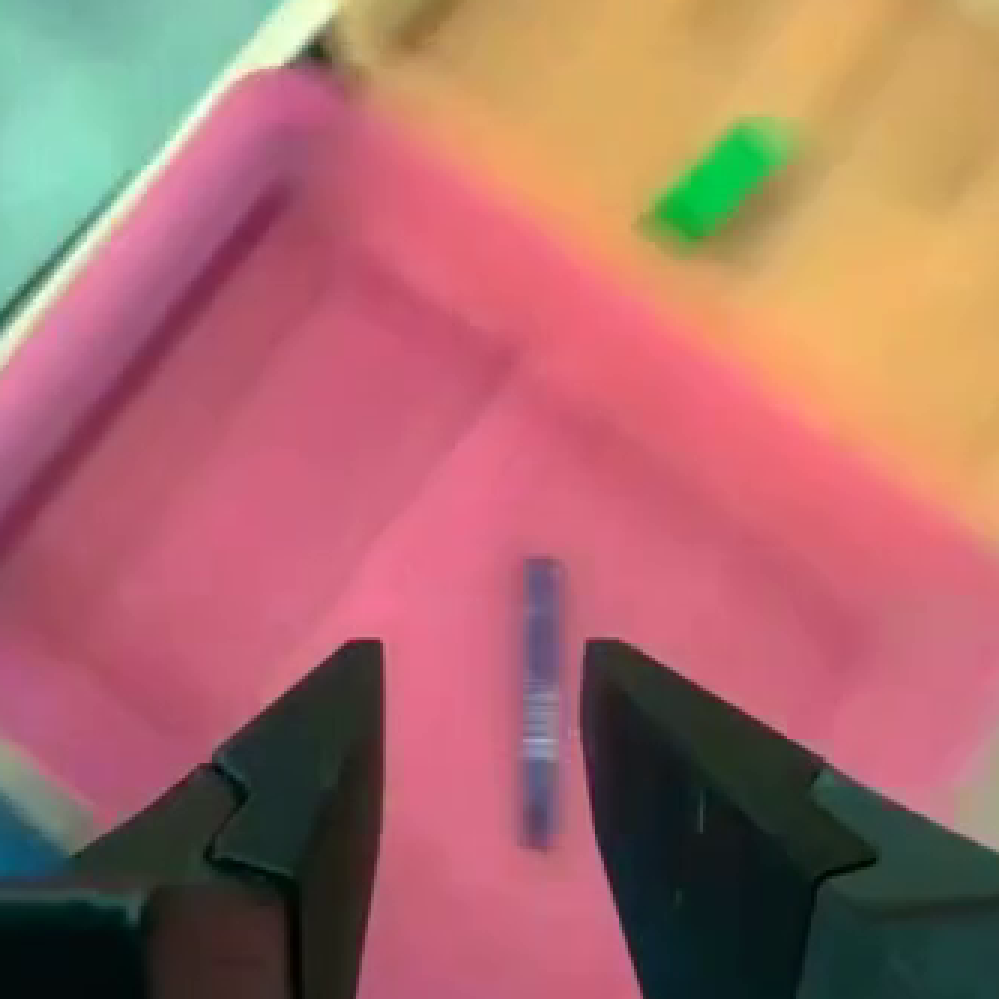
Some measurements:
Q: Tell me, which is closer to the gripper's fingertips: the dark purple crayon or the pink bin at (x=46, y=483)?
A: dark purple crayon
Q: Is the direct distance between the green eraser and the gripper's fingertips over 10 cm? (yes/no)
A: yes
